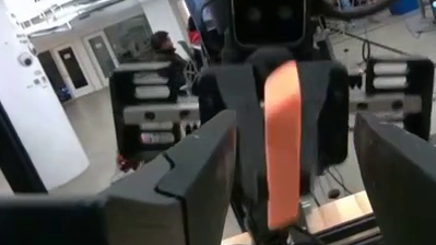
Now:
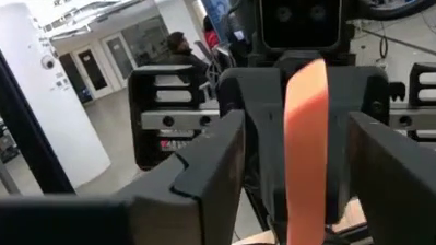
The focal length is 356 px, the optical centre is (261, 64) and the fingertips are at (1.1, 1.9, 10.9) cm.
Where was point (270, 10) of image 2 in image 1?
[241, 11]
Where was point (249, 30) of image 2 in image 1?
[222, 26]
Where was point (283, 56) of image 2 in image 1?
[254, 53]
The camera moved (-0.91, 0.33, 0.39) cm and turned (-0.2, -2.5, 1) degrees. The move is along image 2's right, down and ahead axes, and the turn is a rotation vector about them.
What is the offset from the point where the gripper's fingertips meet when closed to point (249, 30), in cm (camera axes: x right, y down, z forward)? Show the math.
In image 1: (222, 26)
Lens distortion: small
Corrected for the turn = (222, 26) rotated by (0.2, 2.5, -1) degrees = (237, 25)
Parallax in x = 237 - 249 = -12 px
Pixels from centre = 237 - 261 = -24 px
Depth = (focal length * move right - pixels from centre * move ahead) / parallax = (356 * (-0.91) - (-24) * 0.39) / (-12) = (-323.96 - (-9.36)) / (-12) = -314.6 / (-12) = 26.2 cm
Right of the camera = (x - centre x) * depth / focal length = (249 - 261) * 26.2 / 356 = -0.9 cm
Down from the camera = (y - centre y) * depth / focal length = (30 - 64) * 26.2 / 356 = -2.5 cm
From the fingertips = (right, down, depth) - fingertips = (-0.9, -2.5, 26.2) - (1.1, 1.9, 10.9) = (-2.0, -4.4, 15.3) cm
Between the fingers? no
